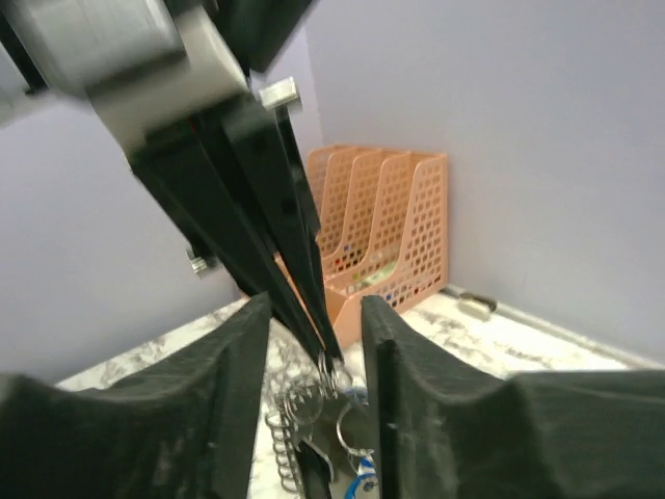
Q: Report the depth value at pixel (114, 453). [cm] Format: JSON
A: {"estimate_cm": 4.9}
Q: What's the z-distance of pixel (92, 368) from the camera (cm)? Format: JSON
A: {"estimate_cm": 73.9}
Q: What is the distance between the camera and pixel (256, 119) (cm)? Format: JSON
A: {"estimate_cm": 16.8}
Q: Which is closer to the camera if you compare pixel (69, 201) and pixel (137, 119)? Format: JSON
A: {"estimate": "pixel (137, 119)"}
Q: Which is farther from the spot the photo was taken from, pixel (311, 207) or pixel (339, 146)? Format: JSON
A: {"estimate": "pixel (339, 146)"}
Q: Please give distance of pixel (69, 201) from pixel (311, 207). [cm] Format: JSON
A: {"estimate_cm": 63.7}
